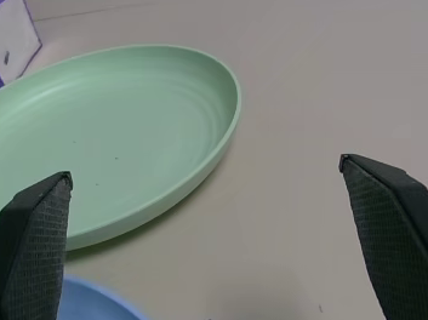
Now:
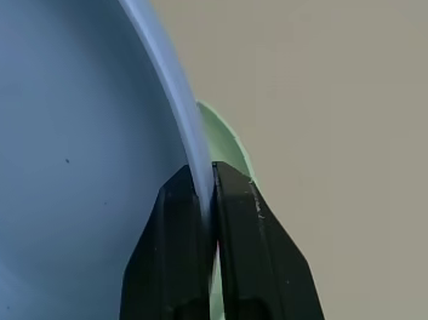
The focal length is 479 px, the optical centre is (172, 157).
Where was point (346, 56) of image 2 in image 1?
[351, 61]
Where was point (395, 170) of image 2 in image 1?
[380, 130]
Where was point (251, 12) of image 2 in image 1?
[276, 35]
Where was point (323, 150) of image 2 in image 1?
[315, 115]
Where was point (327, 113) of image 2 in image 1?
[326, 93]
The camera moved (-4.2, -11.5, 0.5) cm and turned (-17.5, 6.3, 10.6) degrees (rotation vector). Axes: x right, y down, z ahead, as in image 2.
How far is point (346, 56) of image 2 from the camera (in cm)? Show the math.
Same point in image 1: (351, 61)
Lens distortion: small
Corrected for the turn = (351, 61) rotated by (17.5, -6.3, -10.6) degrees = (275, -131)
Shift in y = -131 − 56 = -187 px
Pixels from centre = -131 − 157 = -288 px
Depth = (focal length × move down − pixels from centre × move ahead) ÷ shift = (479 × (-11.5) − (-288) × 0.5) ÷ (-187) = (-5508.5 − (-144)) ÷ (-187) = -5364.5 ÷ (-187) = 28.7 cm
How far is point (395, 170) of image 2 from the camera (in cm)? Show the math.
Same point in image 1: (380, 130)
Lens distortion: small
Corrected for the turn = (380, 130) rotated by (17.5, -6.3, -10.6) degrees = (311, -55)
Shift in y = -55 − 170 = -225 px
Pixels from centre = -55 − 157 = -212 px
Depth = (focal length × move down − pixels from centre × move ahead) ÷ shift = (479 × (-11.5) − (-212) × 0.5) ÷ (-225) = (-5508.5 − (-106)) ÷ (-225) = -5402.5 ÷ (-225) = 24.0 cm
